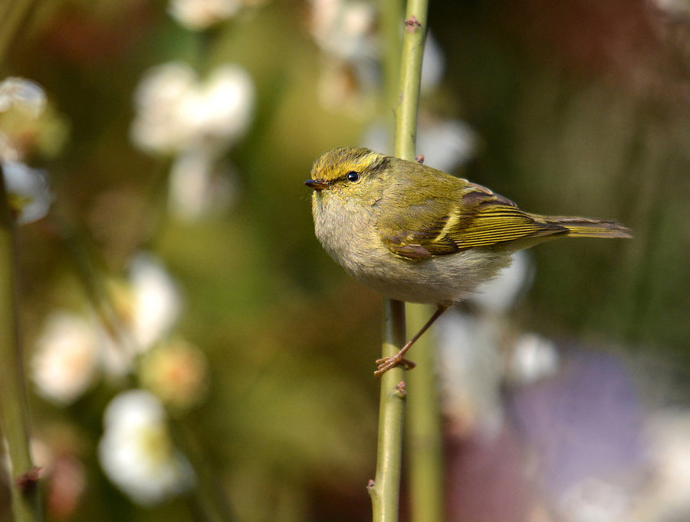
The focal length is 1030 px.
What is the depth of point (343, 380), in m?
0.386
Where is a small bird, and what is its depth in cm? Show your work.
Pixel: (424, 230)
Edges: (313, 211), (629, 237)
Span in pixels = √((629 − 313)² + (237 − 211)²) = 317 px
Physical span ≈ 8.7 cm
Distance = focal length × physical span / span in pixels = 1030 × 8.7 / 317 = 28.3 cm
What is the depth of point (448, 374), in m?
0.335
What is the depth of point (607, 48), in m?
0.361
